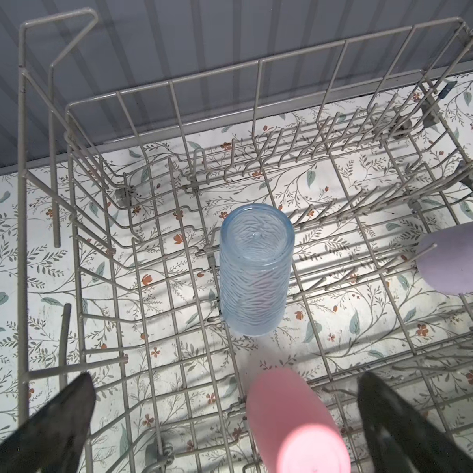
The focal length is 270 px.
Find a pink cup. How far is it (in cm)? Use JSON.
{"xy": [292, 424], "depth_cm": 21.3}
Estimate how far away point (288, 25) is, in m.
0.394
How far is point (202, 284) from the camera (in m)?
0.393
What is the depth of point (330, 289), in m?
0.384
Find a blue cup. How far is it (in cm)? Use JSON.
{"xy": [257, 235], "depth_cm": 23.0}
